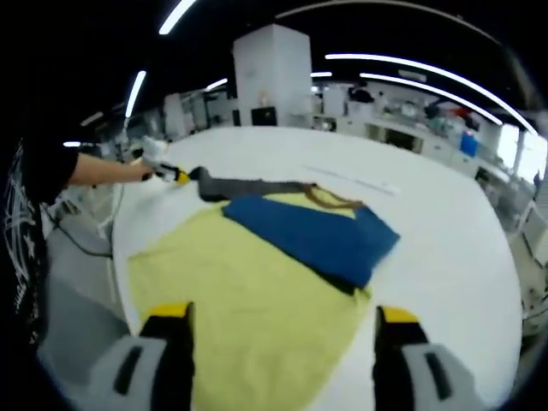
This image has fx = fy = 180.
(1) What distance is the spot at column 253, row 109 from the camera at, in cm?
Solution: about 239.1 centimetres
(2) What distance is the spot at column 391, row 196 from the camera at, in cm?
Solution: about 38.1 centimetres
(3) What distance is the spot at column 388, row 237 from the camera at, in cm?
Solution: about 26.5 centimetres
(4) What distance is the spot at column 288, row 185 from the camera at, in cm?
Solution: about 43.2 centimetres
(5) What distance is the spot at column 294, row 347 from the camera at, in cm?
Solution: about 15.6 centimetres
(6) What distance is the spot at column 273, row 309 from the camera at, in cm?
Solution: about 19.6 centimetres
